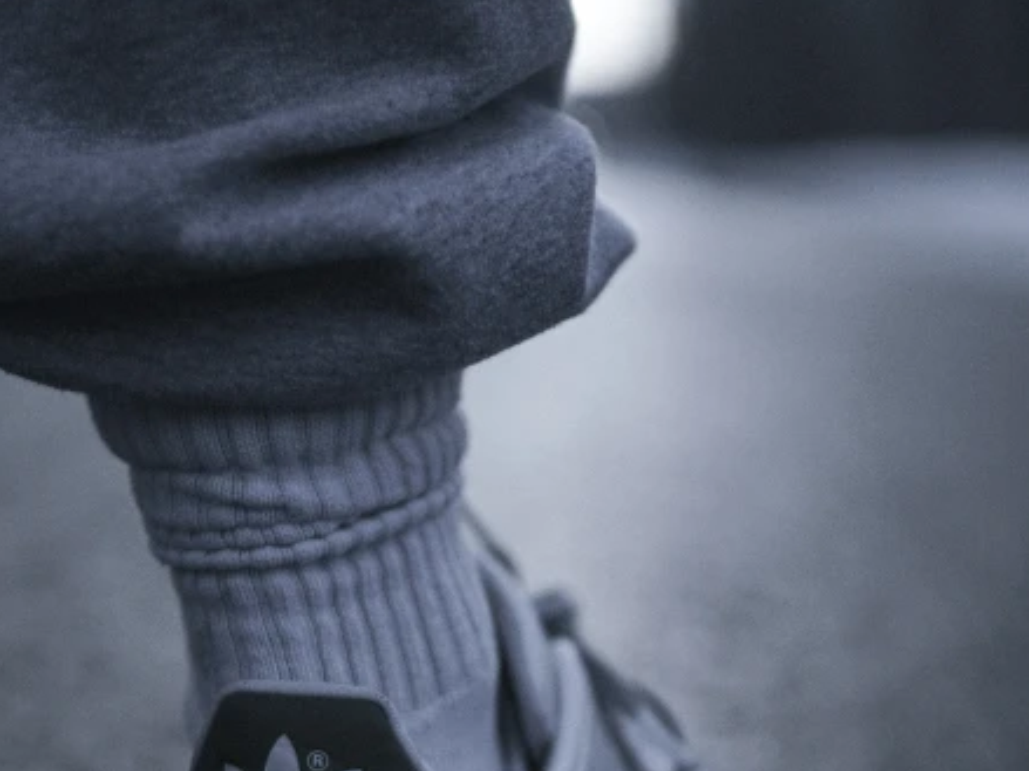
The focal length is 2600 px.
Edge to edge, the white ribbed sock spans 3.5 inches.
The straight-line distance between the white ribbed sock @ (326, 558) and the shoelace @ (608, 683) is 4.1 inches.
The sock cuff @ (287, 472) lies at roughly 21.1 inches from the camera.
